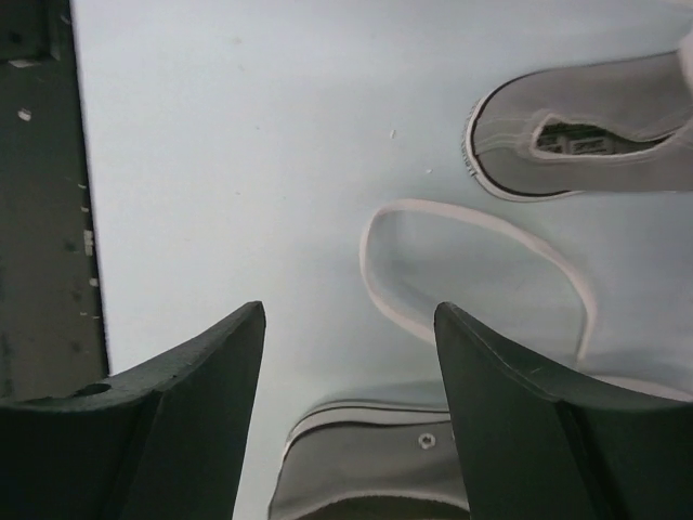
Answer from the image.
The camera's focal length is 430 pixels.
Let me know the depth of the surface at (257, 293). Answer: 26.3 cm or so.
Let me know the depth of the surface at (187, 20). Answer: 25.0 cm or so.
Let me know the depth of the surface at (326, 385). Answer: 26.6 cm or so.
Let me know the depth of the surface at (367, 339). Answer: 26.2 cm or so.
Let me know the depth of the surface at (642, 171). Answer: 19.7 cm or so.
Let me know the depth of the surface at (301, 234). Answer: 25.9 cm or so.
